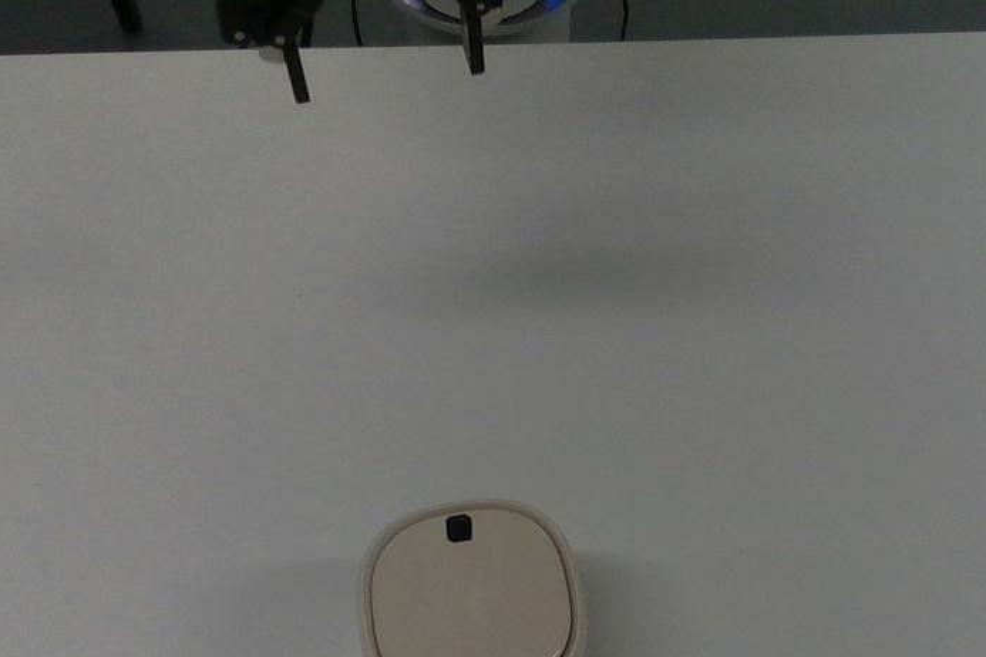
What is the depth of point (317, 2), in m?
0.587
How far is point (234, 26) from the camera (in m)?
0.592
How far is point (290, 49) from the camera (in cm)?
61.5
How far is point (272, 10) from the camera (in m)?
0.608
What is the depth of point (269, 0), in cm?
60.8
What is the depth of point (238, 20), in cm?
59.0
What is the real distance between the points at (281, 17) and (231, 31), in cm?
2.4
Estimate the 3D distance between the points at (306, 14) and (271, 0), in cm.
3.0
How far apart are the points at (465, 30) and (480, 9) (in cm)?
1.5
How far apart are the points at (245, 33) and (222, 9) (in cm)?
1.7
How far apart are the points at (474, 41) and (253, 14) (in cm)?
10.7
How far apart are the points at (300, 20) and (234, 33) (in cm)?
3.2
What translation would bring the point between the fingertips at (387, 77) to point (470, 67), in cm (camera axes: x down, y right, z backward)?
-0.4, 4.3, 0.3
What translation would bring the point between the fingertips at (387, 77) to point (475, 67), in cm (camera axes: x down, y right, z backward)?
-0.3, 4.6, 0.6
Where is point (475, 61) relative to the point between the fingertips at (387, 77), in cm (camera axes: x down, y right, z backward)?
-0.5, 4.6, 0.8
